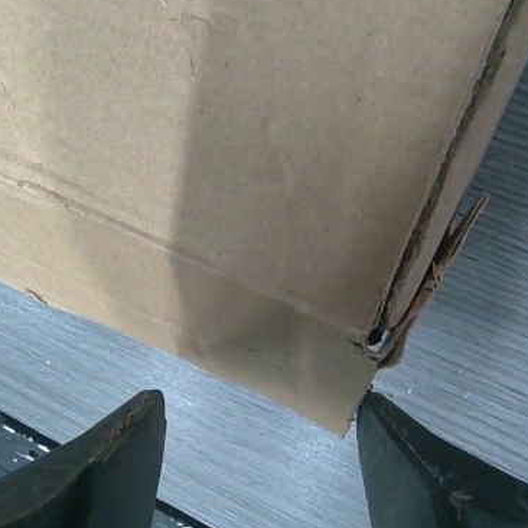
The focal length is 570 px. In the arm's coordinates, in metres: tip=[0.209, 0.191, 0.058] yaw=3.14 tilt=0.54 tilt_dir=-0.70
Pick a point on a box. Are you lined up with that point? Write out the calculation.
Box: at (221, 166)
Going straight down, the gripper lands at: (319, 315)
Error right in the image ~ -0.004 m
Error up in the image ~ 0.062 m
Image right, in the arm's axes = (cos(yaw), sin(yaw)) = (cos(3.14), sin(3.14)) = (-1.000, 0.002)
Image up, in the arm's axes = (-sin(yaw), cos(yaw)) = (-0.002, -1.000)
Move = error right * image right + error up * image up = -0.004 * (-1.000, 0.002) + 0.062 * (-0.002, -1.000) = (0.004, -0.062) m
Goal = tip + move = (0.209, 0.191) + (0.004, -0.062) = (0.213, 0.129) m
Length of the move = sqrt(0.004**2 + (-0.062)**2) = 0.062 m
Lined up (within 0.02 m)? 0.062 >= 0.02, so no
